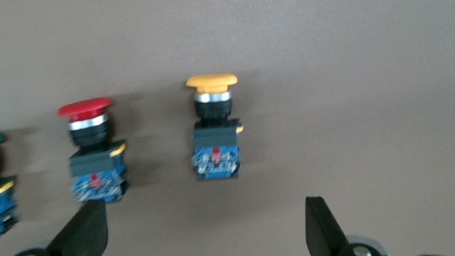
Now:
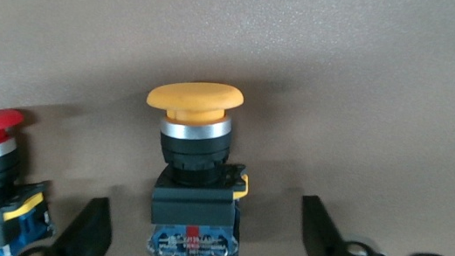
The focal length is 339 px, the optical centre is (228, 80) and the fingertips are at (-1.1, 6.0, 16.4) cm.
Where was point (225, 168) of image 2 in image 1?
[229, 119]
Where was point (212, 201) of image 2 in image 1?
[225, 134]
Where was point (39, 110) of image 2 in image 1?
[117, 97]
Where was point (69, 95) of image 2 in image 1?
[134, 87]
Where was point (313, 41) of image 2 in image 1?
[271, 47]
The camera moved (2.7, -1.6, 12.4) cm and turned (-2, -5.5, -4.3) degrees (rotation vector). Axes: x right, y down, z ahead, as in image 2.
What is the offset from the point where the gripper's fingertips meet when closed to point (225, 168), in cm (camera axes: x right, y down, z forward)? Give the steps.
In image 1: (229, 119)
Lens distortion: small
Without the rotation = (229, 119) rotated by (2, 5.5, 4.3) degrees = (259, 108)
Parallax in y = 108 - 168 = -60 px
Pixels from centre = 108 - 80 = 28 px
Depth = (focal length * move down - pixels from centre * move ahead) / parallax = (339 * (-1.6) - 28 * 12.4) / (-60) = (-542.4 - 347.2) / (-60) = -889.6 / (-60) = 14.8 cm
Right of the camera = (x - centre x) * depth / focal length = (225 - 228) * 14.8 / 339 = -0.1 cm
Down from the camera = (y - centre y) * depth / focal length = (168 - 80) * 14.8 / 339 = 3.8 cm
From the fingertips = (right, down, depth) - fingertips = (-0.1, 3.8, 14.8) - (-1.1, 6.0, 16.4) = (1.0, -2.2, -1.6) cm
Between the fingers? no
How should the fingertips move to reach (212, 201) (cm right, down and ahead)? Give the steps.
In image 1: (225, 134)
Lens distortion: small
Without the rotation = (225, 134) rotated by (2, 5.5, 4.3) degrees = (254, 123)
Parallax in y = 123 - 201 = -78 px
Pixels from centre = 123 - 80 = 43 px
Depth = (focal length * move down - pixels from centre * move ahead) / parallax = (339 * (-1.6) - 43 * 12.4) / (-78) = (-542.4 - 533.2) / (-78) = -1075.6 / (-78) = 13.8 cm
Right of the camera = (x - centre x) * depth / focal length = (212 - 228) * 13.8 / 339 = -0.7 cm
Down from the camera = (y - centre y) * depth / focal length = (201 - 80) * 13.8 / 339 = 4.9 cm
From the fingertips = (right, down, depth) - fingertips = (-0.7, 4.9, 13.8) - (-1.1, 6.0, 16.4) = (0.4, -1.1, -2.6) cm
Between the fingers? maybe
